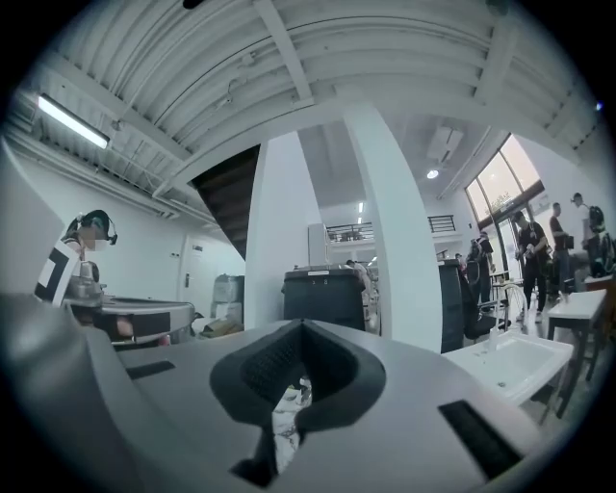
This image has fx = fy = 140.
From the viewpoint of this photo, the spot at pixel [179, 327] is 0.11 m away.
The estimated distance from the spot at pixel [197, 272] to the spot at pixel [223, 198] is 2.04 m.
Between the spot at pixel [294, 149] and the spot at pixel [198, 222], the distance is 2.77 m.
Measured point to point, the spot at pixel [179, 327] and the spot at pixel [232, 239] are 2.82 m apart.
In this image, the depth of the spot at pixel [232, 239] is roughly 2.62 m.
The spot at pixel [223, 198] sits 2.07 m from the camera.
